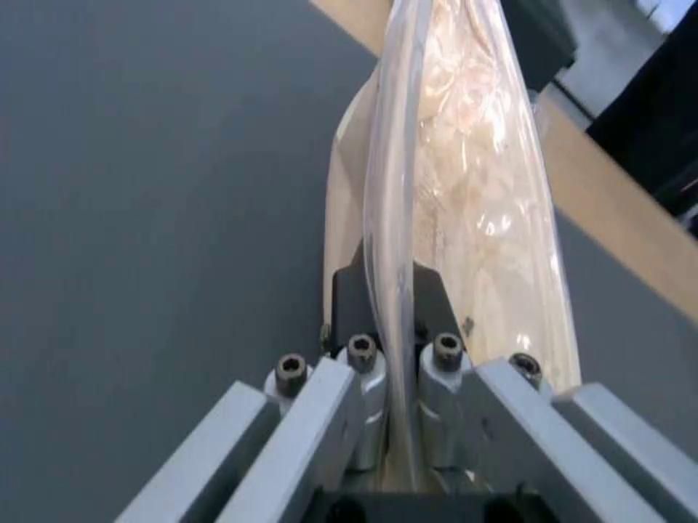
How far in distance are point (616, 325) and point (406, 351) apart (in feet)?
1.293

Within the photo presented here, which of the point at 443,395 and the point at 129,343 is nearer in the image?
the point at 443,395

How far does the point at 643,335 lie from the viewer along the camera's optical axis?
1.340ft

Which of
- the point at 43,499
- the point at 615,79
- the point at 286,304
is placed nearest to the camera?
the point at 43,499

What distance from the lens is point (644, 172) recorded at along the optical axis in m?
0.975

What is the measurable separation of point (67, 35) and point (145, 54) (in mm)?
38

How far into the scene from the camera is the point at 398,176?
0.118 meters

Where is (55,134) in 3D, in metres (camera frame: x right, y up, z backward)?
(-0.145, 0.048, -0.176)

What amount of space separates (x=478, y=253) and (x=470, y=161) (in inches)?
1.41

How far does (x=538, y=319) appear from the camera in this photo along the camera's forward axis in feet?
0.555

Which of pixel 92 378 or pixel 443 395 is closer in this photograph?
pixel 443 395

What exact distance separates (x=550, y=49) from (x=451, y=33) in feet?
1.016

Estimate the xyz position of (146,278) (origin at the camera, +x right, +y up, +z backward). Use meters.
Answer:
(-0.097, -0.006, -0.171)

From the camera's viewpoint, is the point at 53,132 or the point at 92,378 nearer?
the point at 92,378

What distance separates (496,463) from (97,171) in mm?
201

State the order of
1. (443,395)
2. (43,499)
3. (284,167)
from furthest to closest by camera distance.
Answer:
(284,167) → (43,499) → (443,395)

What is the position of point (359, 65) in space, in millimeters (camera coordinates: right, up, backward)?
(12, 140, -336)

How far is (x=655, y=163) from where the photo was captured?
95.5cm

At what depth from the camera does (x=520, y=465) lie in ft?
0.239

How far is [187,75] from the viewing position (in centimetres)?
23.0

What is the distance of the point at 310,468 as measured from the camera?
6.6 cm

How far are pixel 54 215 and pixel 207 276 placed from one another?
0.070 meters

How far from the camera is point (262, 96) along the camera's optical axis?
0.256m
